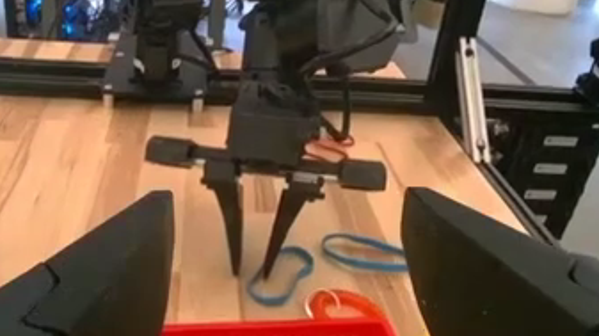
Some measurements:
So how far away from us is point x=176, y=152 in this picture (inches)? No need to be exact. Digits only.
17

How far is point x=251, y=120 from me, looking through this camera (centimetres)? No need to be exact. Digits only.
39

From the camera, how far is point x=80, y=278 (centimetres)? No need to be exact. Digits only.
7

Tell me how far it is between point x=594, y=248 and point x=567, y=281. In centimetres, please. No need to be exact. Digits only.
214

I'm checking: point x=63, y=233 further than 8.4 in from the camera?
yes

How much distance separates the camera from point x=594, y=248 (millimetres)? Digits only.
1992

